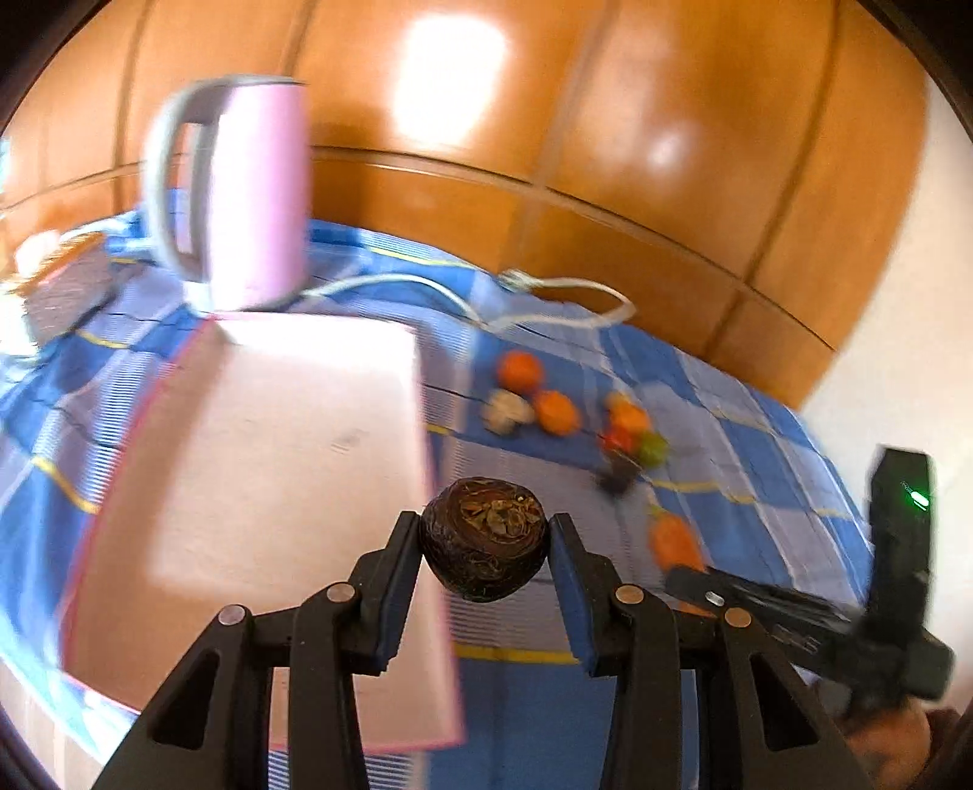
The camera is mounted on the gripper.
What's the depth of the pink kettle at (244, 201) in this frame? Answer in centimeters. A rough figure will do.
23 centimeters

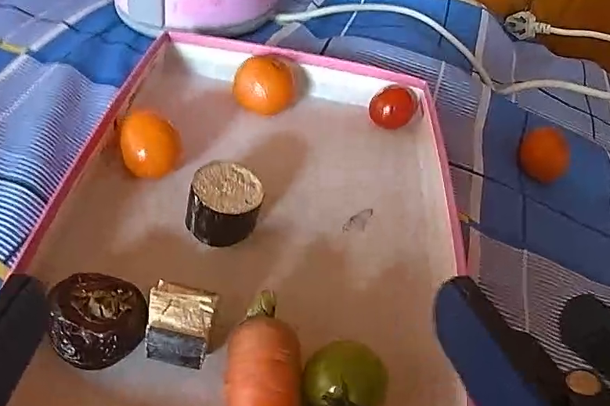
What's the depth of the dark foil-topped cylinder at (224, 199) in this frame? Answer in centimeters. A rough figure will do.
22 centimeters

